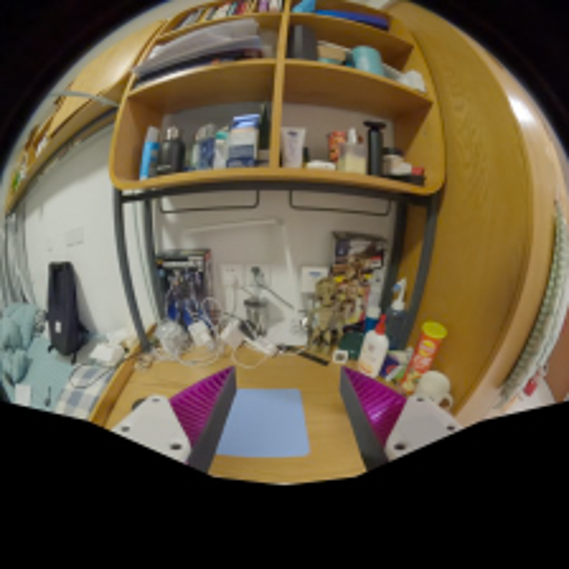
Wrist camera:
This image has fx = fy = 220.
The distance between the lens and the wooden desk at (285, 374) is 0.62 m.
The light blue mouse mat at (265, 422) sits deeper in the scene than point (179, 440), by 0.39 m.
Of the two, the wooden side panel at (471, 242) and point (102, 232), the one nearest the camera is the wooden side panel at (471, 242).
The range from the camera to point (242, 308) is 0.84 m.
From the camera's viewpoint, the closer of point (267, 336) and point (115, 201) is point (115, 201).
